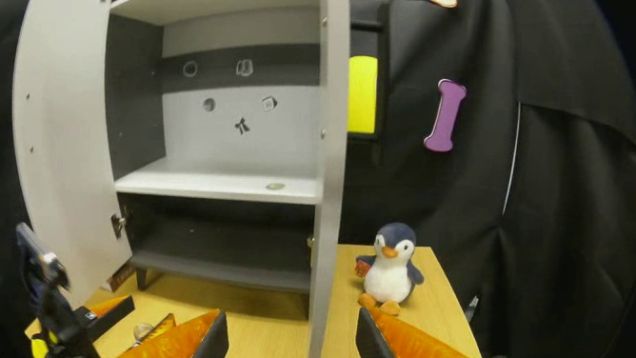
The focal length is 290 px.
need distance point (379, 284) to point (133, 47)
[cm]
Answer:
86.4 centimeters
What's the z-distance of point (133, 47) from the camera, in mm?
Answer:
507 millimeters
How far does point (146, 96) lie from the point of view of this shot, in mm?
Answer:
611 millimeters
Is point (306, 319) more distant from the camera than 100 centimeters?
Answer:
No
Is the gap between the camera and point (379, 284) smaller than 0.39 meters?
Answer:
No
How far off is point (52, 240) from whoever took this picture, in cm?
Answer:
33.7 centimeters
